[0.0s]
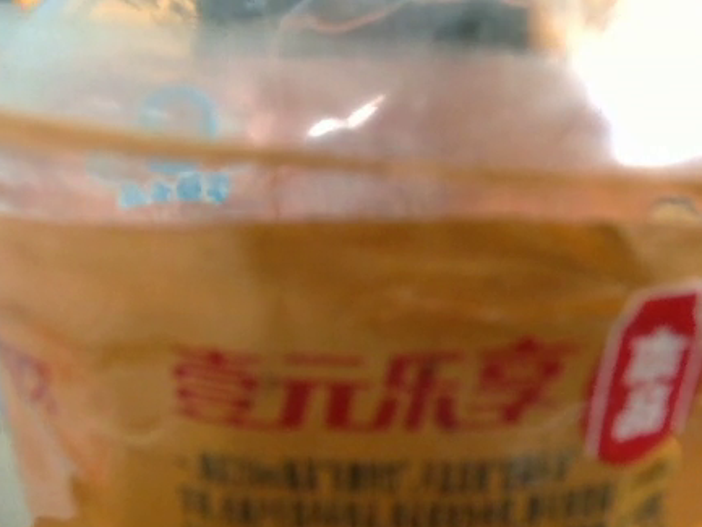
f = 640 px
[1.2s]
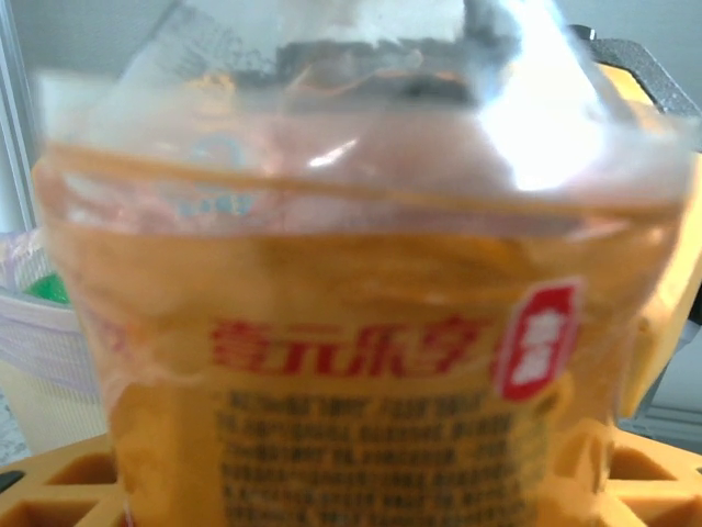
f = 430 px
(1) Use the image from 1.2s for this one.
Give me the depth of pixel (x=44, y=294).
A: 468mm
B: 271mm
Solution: A
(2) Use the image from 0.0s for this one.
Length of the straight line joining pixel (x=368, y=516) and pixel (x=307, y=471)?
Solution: 5mm
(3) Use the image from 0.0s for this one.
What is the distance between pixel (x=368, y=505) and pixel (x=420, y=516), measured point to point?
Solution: 3mm
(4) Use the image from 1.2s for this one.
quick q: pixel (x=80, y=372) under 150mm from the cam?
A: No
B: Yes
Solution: A
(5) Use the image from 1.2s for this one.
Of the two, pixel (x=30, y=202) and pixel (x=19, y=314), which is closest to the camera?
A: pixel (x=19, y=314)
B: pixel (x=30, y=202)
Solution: A
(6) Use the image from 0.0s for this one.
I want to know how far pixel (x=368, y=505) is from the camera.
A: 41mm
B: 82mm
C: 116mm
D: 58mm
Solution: A
